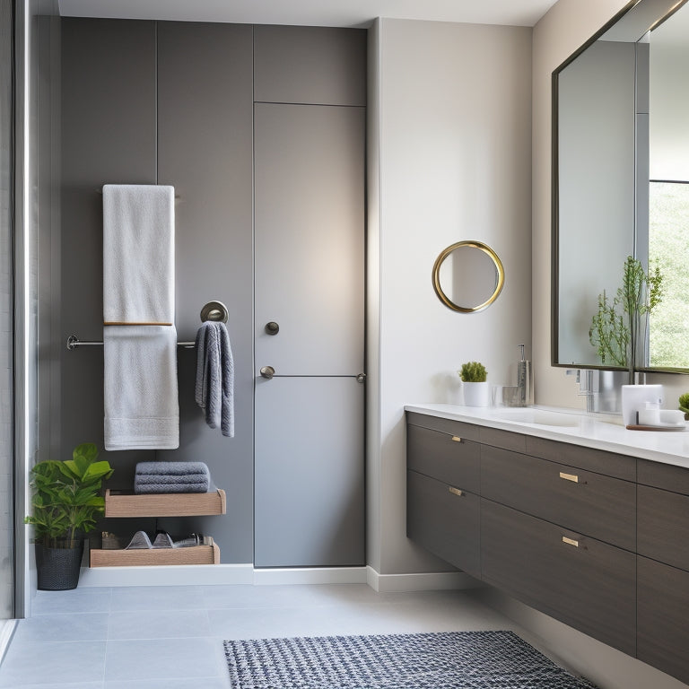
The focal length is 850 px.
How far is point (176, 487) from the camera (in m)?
3.477
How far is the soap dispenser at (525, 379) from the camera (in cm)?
355.9
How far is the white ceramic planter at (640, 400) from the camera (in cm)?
246.5
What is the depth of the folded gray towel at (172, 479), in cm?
348.0
